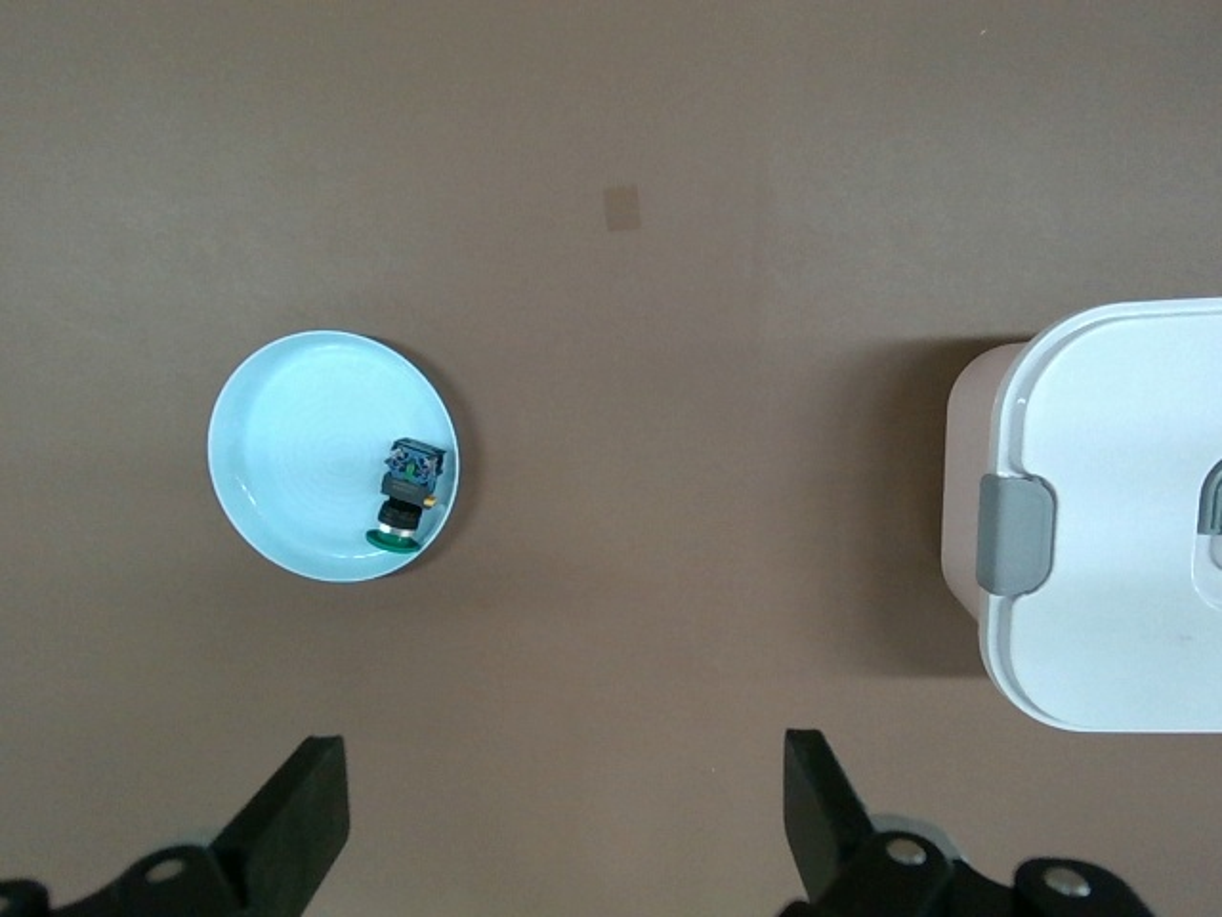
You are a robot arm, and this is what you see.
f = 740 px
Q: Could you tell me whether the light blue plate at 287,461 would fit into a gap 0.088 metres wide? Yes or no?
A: no
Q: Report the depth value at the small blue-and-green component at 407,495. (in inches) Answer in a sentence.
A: From the lens, the small blue-and-green component at 407,495 is about 21 inches away.
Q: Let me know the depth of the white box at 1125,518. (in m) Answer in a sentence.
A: In camera coordinates, the white box at 1125,518 has a depth of 0.39 metres.
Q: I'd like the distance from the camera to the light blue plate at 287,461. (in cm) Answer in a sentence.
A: In camera coordinates, the light blue plate at 287,461 has a depth of 55 centimetres.
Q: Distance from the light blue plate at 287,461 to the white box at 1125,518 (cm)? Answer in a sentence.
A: As the crow flies, the white box at 1125,518 to the light blue plate at 287,461 is 54 centimetres.
